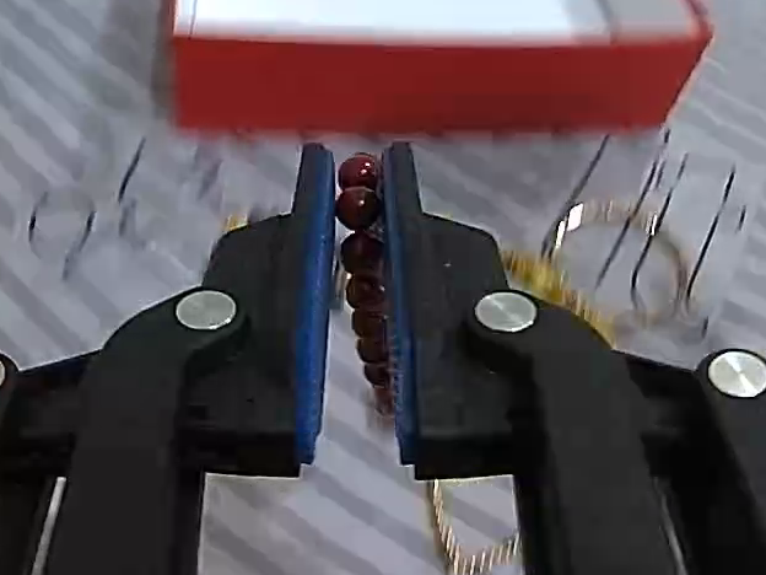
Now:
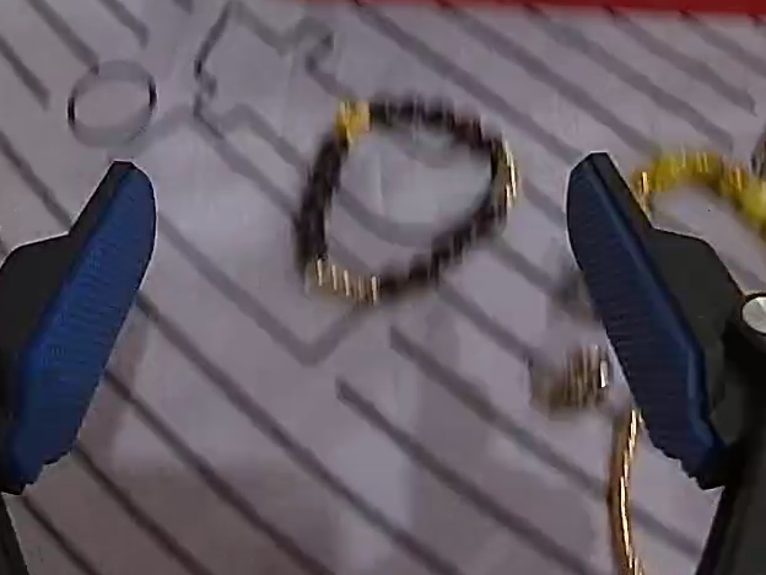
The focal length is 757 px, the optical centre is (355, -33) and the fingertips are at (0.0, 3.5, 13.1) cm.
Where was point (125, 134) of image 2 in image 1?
[72, 245]
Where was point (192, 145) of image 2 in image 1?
[122, 252]
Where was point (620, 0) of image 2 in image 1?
[445, 127]
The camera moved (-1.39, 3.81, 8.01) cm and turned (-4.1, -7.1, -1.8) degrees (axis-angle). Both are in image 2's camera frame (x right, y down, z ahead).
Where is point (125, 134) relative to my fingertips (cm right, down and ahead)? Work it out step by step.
Same point in image 1: (72, 245)
Lens distortion: too large to triangulate
Estimated depth: about 20.2 cm
Right of the camera: about -6.4 cm
Down from the camera: about 4.7 cm
From the fingertips = (right, down, depth) - fingertips = (-6.4, 4.7, 20.2) - (0.0, 3.5, 13.1) = (-6.4, 1.2, 7.1) cm
Between the fingers? no
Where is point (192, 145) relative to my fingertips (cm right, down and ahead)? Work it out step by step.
Same point in image 1: (122, 252)
Lens distortion: too large to triangulate
Estimated depth: about 20.2 cm
Right of the camera: about -4.5 cm
Down from the camera: about 4.9 cm
From the fingertips = (right, down, depth) - fingertips = (-4.5, 4.9, 20.2) - (0.0, 3.5, 13.1) = (-4.5, 1.4, 7.1) cm
Between the fingers? no
